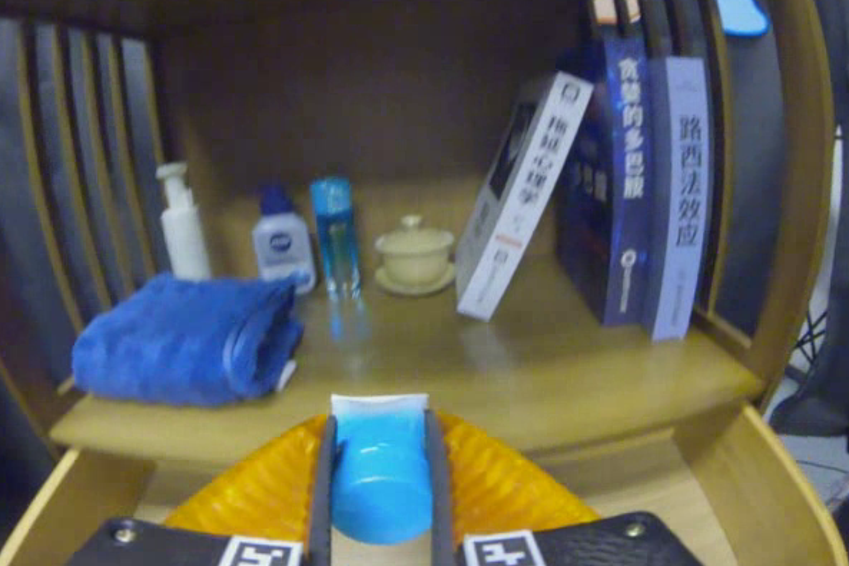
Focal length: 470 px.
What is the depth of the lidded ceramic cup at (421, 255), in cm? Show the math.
True size ≈ 7.2 cm
Edge pixels: (378, 255), (451, 255)
Apparent size = 451 - 378 = 73 px
Distance from the camera = focal length * true size / apparent size = 470 * 7.2 / 73 = 46.4 cm
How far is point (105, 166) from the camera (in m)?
0.387
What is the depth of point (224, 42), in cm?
48.7
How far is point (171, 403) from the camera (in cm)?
30.0
